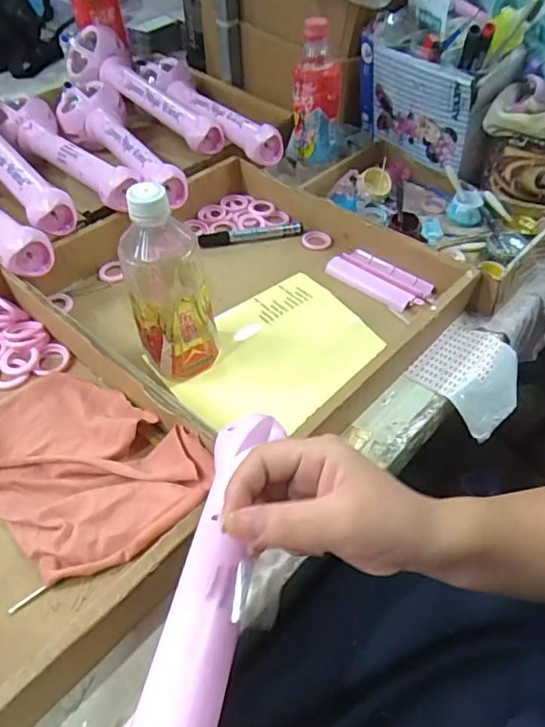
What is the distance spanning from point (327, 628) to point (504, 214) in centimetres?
56.2

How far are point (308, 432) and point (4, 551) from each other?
24.7cm

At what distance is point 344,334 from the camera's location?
0.551 m

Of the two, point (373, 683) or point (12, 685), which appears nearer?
point (12, 685)

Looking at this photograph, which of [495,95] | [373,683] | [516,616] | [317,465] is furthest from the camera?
[495,95]

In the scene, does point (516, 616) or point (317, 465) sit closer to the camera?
point (317, 465)

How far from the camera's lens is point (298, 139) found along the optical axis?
0.715 meters

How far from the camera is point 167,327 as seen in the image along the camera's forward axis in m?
0.463

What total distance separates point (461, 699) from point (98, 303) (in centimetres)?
50.5

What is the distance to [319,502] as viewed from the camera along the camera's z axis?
0.255m

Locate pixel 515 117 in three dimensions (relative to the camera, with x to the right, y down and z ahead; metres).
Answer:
(0.299, -0.299, 0.630)

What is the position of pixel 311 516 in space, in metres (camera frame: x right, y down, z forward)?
(0.020, 0.075, 0.250)

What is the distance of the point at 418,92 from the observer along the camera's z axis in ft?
2.192

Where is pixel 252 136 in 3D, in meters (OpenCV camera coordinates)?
(-0.025, -0.297, 0.692)

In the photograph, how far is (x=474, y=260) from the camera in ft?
2.151

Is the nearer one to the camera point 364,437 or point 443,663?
point 443,663

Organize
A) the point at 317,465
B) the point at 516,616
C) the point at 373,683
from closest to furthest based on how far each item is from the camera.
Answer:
the point at 317,465
the point at 516,616
the point at 373,683

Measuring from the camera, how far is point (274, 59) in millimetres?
773

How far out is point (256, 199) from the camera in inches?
28.38

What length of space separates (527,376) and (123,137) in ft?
2.463

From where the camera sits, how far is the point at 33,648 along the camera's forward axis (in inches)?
13.93

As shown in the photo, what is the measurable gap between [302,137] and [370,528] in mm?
597

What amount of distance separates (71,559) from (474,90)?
65.1cm
